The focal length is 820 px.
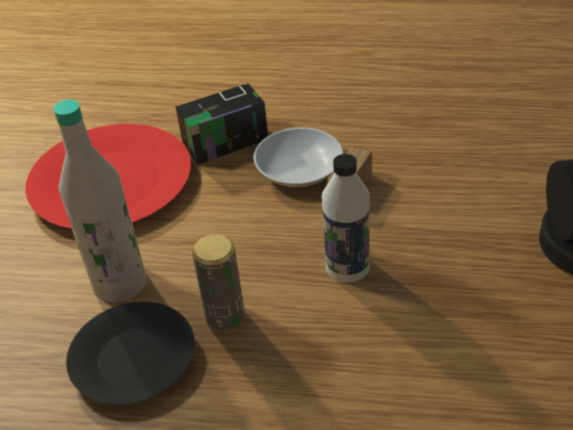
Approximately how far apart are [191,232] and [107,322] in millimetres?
203

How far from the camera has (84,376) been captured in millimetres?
1034

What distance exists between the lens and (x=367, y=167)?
127.1cm

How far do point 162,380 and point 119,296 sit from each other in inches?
6.39

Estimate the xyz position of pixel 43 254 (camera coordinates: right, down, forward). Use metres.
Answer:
(-0.357, 0.058, 1.219)

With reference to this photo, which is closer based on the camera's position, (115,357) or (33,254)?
(115,357)

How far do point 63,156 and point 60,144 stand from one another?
0.085 ft

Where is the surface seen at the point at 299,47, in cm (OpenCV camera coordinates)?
(2.6, -32.7, 159.8)

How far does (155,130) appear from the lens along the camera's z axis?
1.39 m

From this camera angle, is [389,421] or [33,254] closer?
[389,421]

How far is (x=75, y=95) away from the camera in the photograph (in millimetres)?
1526

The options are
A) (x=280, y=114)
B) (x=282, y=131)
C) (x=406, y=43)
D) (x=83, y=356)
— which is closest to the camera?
(x=83, y=356)

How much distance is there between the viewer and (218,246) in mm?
1015

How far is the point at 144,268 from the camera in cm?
118.4

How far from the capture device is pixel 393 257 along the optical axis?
1166 millimetres

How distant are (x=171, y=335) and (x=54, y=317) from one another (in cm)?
17.3

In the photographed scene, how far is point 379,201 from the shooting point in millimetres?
1254
